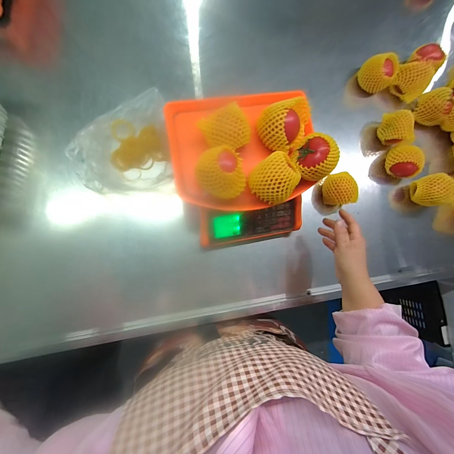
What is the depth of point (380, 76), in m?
0.584
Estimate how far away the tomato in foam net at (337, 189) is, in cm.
57.2
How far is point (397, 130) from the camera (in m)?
0.565
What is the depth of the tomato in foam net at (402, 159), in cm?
59.8
